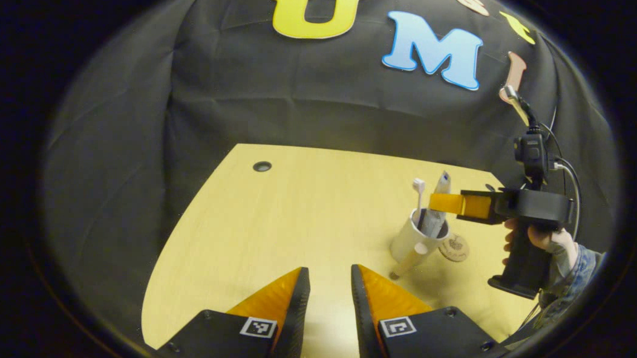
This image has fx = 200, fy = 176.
- Which has the larger depth value, pixel (334, 49) or pixel (463, 141)?
= pixel (463, 141)
- Distance, pixel (463, 141) to pixel (372, 282) (inches)? Just the number.
= 29.6
- Please tell me whether pixel (481, 251) or pixel (234, 164) is farther from the camera.
= pixel (234, 164)
- Given pixel (372, 282) and pixel (310, 51), return the one closer to the camera.
= pixel (372, 282)
- What's the distance to pixel (453, 263) from the camera position (inches)? Just the number.
= 11.4
